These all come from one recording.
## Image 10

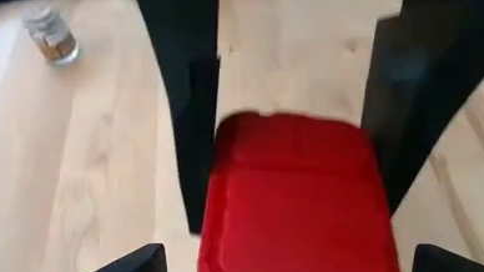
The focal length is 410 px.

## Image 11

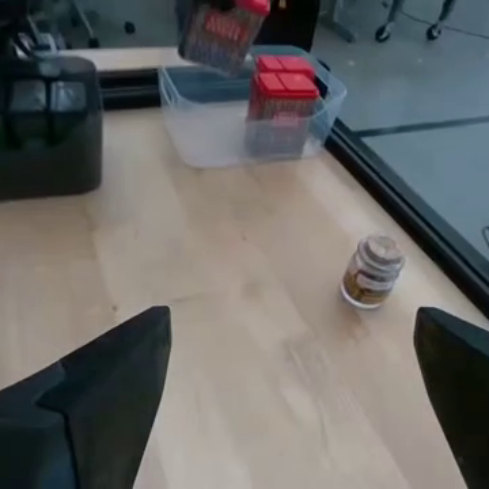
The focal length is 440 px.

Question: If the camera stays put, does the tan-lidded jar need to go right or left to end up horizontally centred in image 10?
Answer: right

